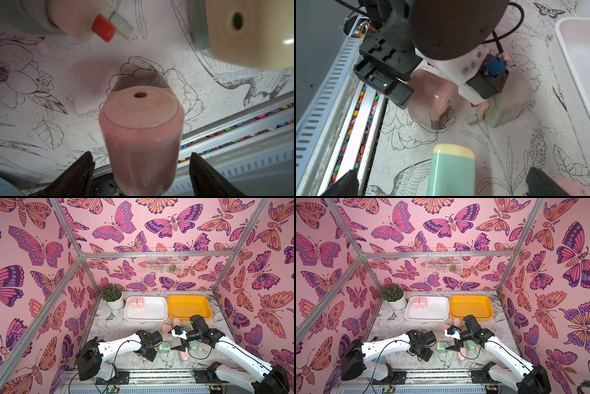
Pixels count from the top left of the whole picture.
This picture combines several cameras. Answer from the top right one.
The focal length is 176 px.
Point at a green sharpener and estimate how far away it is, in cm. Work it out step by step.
Location: (452, 181)
Endpoints: (427, 191), (475, 192)
Size in pixels = sqrt((475 - 427)^2 + (192 - 191)^2) = 48 px
True size ≈ 5.2 cm
Depth = focal length * true size / size in pixels = 176 * 5.2 / 48 = 19.1 cm
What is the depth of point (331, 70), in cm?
37.0
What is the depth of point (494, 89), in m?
0.174
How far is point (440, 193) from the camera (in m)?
0.185
